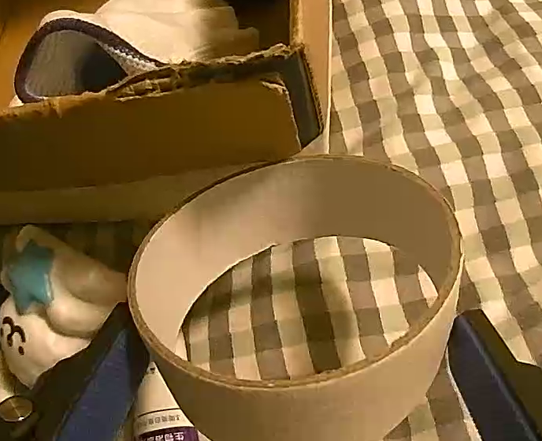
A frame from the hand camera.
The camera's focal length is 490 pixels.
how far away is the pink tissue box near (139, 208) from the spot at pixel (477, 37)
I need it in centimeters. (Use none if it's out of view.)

none

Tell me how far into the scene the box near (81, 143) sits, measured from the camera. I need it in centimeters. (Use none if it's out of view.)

13.1

